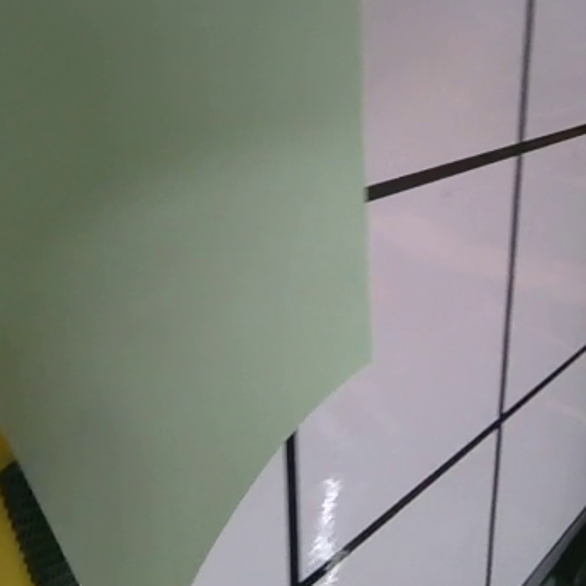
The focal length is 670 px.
- left or right to line up w/ the mint-green paper sheet at (x=94, y=19)?
= left
- Project the fingertip-to-mint-green paper sheet at (x=94, y=19) vector onto the approach axis: how long is it (millimeters)? Just the number.
= 36
